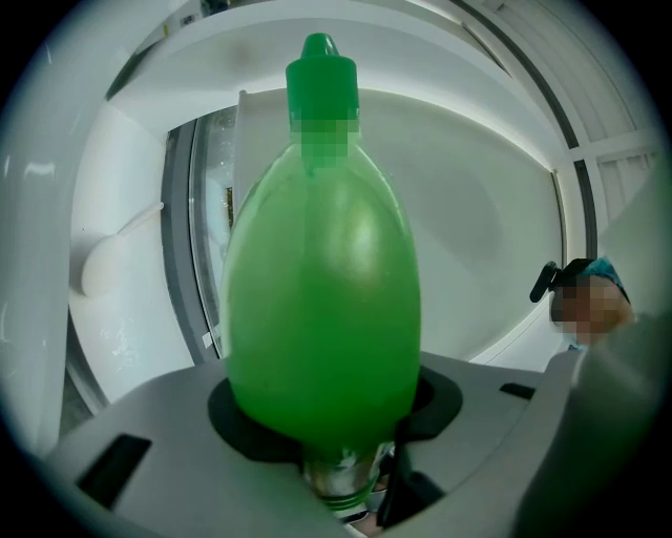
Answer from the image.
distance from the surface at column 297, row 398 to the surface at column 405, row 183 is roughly 233 millimetres
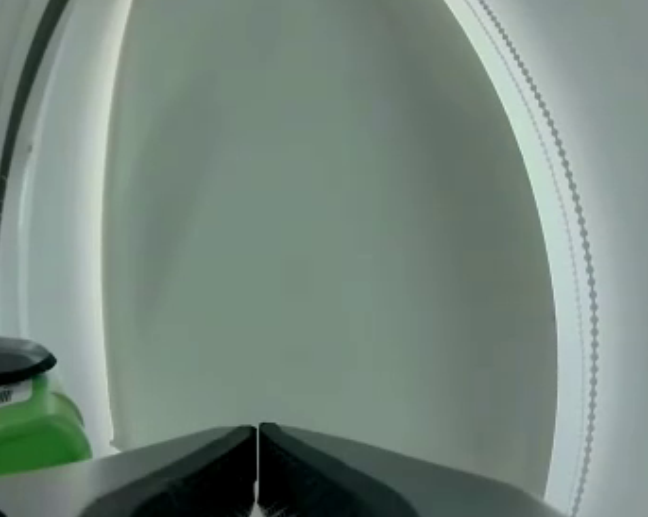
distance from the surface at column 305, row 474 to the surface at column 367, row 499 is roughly 24 millimetres
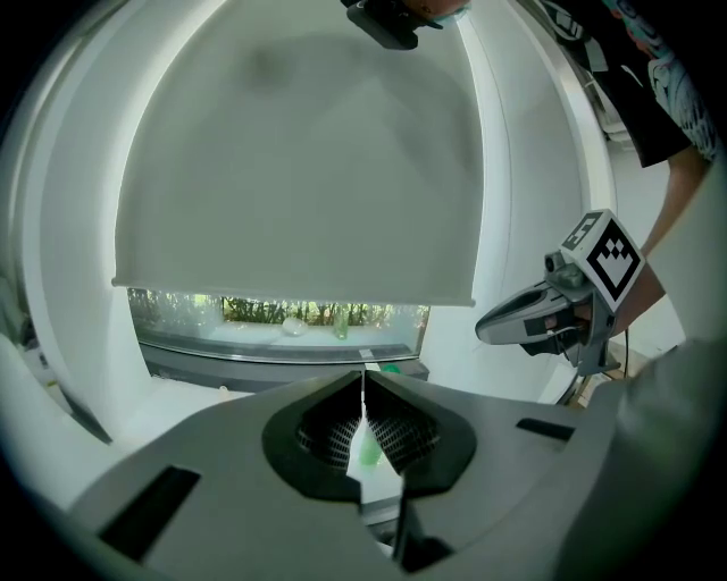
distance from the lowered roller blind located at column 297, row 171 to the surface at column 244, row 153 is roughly 93 millimetres
